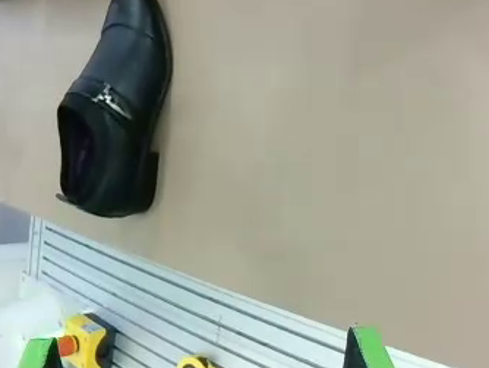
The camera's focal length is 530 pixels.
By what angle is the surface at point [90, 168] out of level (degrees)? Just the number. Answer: 11
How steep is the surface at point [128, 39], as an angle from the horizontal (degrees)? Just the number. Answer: 39
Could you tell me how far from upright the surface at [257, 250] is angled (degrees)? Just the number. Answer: 90
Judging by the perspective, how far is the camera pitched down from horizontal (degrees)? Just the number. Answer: 52
